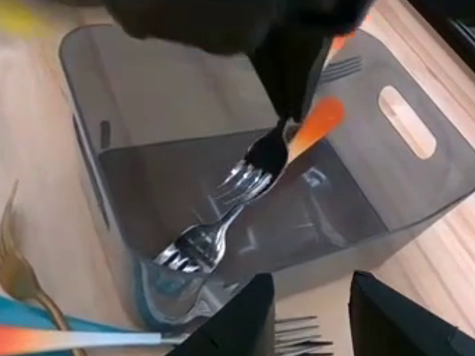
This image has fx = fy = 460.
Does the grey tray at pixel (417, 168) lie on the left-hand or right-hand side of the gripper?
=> Pretty sure it's right.
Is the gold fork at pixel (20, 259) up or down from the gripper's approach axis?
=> It's down in the gripper's frame.
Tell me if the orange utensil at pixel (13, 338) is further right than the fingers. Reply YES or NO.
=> NO
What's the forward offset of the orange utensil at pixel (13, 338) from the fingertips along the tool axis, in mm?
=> Around 62 mm to go.
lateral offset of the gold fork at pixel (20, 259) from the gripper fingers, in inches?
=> Something like 4.8 in to the left.
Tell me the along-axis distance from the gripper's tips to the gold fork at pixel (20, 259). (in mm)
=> That'd be 83 mm.
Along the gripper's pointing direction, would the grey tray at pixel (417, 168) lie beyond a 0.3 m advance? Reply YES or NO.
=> NO
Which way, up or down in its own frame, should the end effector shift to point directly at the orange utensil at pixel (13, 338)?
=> Move down.
